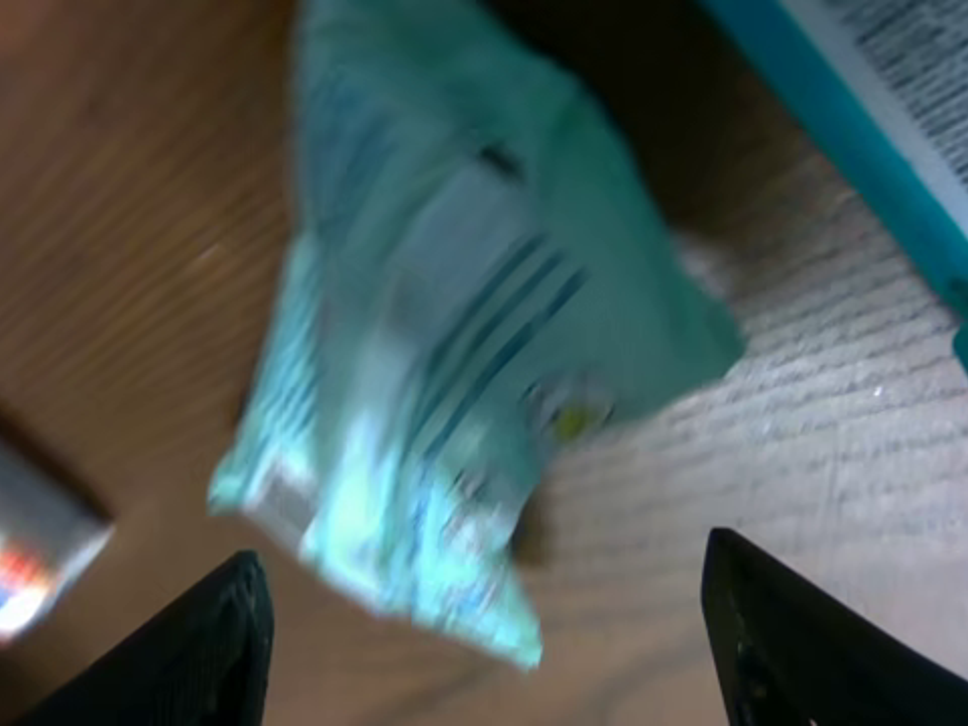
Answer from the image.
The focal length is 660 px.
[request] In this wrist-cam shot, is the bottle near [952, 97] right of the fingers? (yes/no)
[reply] yes
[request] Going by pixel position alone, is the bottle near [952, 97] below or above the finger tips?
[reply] above
